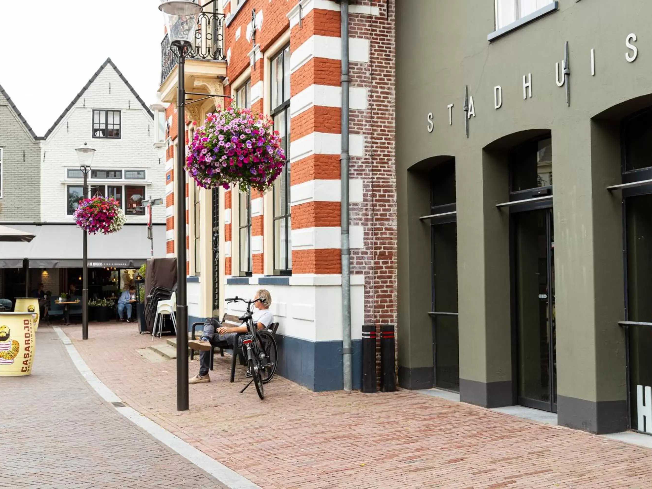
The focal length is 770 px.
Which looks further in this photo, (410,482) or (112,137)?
(112,137)

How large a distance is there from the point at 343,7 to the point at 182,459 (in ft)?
21.9

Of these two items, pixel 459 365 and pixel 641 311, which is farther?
pixel 459 365

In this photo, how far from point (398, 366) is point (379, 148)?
3.12 m

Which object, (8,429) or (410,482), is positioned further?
(8,429)

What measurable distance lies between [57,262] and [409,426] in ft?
72.7

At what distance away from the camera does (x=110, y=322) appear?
95.9 feet

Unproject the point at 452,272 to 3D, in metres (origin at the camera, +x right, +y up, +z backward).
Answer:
(1.79, -0.39, -10.80)

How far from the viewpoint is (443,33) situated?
9.97m

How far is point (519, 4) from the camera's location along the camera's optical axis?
8652 millimetres

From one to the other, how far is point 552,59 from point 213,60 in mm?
9318

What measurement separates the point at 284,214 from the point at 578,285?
5.87 meters

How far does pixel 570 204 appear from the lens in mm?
7692

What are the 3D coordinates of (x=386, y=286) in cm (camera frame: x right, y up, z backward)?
(87, -60, -1096)

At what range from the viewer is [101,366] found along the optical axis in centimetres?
1438

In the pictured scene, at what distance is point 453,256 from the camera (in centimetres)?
1077

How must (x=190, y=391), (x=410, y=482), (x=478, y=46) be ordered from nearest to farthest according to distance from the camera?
1. (x=410, y=482)
2. (x=478, y=46)
3. (x=190, y=391)

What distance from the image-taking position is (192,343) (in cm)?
1227

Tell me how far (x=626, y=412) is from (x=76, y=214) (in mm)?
16304

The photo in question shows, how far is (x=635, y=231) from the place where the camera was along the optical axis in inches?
292

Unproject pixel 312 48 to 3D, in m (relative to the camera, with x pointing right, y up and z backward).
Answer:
(-0.19, 2.73, -10.71)

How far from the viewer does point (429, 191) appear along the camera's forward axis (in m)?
10.9

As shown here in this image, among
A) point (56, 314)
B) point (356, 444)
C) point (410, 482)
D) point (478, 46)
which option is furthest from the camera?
point (56, 314)
